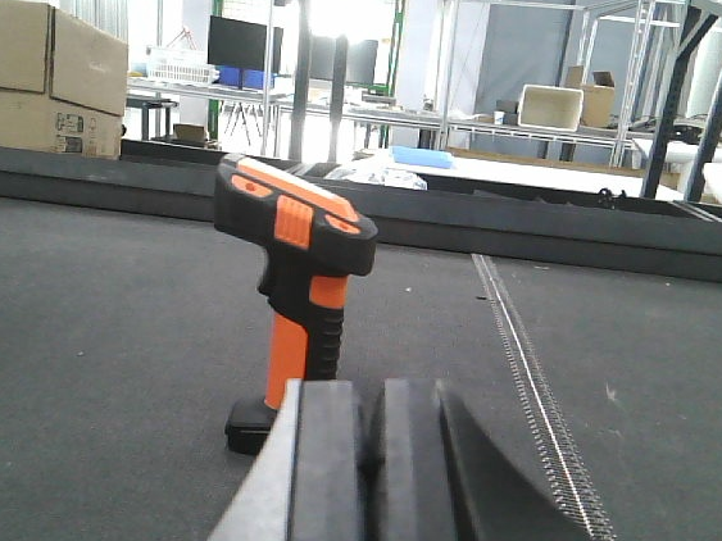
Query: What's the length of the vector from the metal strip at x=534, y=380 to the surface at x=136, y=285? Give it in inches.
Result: Looks like 16.5 in.
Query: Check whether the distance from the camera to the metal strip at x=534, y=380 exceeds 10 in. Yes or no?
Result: yes
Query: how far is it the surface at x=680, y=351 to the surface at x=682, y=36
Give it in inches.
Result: Roughly 60.3 in in a straight line.
